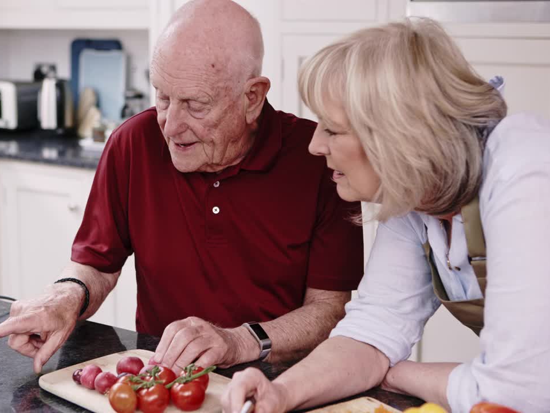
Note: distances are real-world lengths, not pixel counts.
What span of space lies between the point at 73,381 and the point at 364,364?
46 centimetres

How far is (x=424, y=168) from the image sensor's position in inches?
45.1

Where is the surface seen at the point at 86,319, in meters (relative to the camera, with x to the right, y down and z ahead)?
(-0.38, 0.23, 1.57)

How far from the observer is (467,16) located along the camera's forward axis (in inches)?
98.9

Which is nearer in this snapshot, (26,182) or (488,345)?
(488,345)

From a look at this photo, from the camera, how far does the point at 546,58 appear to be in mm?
2431

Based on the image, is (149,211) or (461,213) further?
(149,211)

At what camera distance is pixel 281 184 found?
1691 mm

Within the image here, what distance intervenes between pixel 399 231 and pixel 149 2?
7.00ft

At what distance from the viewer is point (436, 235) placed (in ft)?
4.30

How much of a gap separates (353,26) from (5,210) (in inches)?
68.7

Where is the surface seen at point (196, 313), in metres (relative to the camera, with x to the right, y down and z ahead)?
(-0.17, 0.24, 1.72)

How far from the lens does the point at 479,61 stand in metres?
2.51

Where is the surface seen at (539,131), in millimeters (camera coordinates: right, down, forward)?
(379, -107, 1135)

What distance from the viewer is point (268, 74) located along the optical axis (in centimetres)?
282

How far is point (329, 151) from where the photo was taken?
122cm

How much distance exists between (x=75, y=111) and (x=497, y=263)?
3.08 m

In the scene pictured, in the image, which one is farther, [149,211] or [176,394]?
[149,211]

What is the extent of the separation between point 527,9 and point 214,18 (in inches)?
50.6

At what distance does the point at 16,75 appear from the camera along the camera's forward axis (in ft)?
13.6

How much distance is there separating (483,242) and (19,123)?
2992 mm

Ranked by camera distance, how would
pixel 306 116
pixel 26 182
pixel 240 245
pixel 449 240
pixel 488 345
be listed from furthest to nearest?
pixel 26 182, pixel 306 116, pixel 240 245, pixel 449 240, pixel 488 345

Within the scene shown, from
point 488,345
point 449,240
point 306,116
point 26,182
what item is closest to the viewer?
point 488,345
